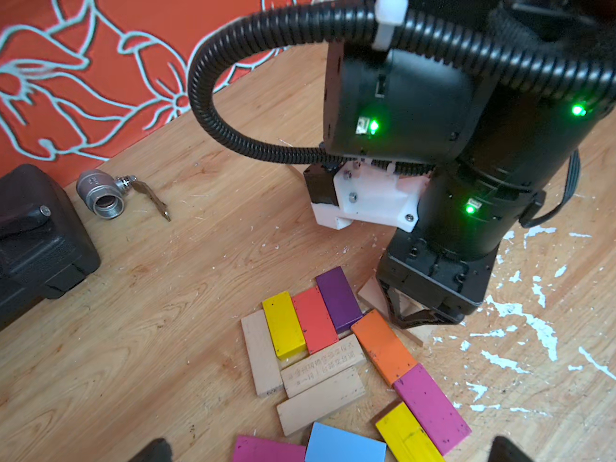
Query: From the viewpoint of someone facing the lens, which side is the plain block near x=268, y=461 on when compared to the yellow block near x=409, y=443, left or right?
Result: Right
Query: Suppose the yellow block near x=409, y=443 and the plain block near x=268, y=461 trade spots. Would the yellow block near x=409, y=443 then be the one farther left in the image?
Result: Yes
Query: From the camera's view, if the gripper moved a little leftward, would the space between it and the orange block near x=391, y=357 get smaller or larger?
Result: Larger
